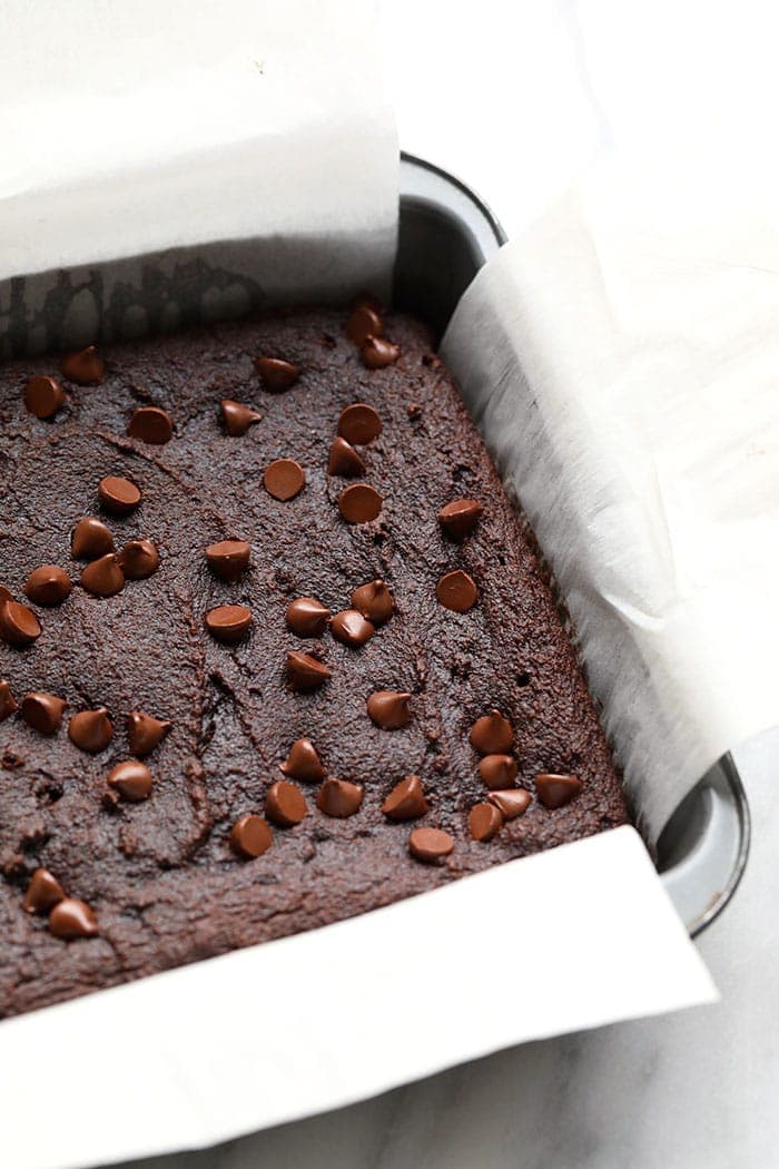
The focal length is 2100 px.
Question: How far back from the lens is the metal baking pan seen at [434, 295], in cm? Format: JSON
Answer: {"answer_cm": 47.0}

